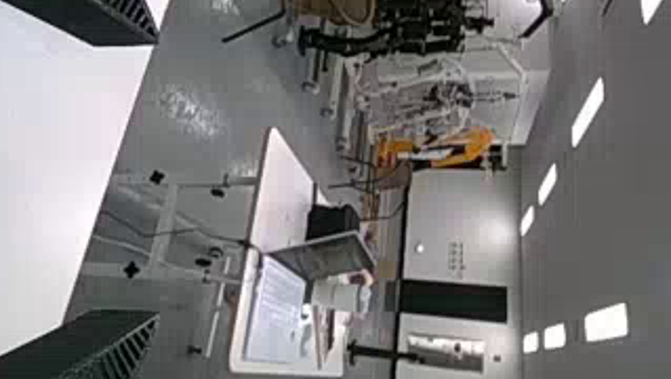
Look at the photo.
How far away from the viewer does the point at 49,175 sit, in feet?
1.5 feet
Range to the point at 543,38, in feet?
20.4 feet
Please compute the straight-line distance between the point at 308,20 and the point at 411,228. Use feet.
19.8 feet
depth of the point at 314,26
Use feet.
11.9 feet
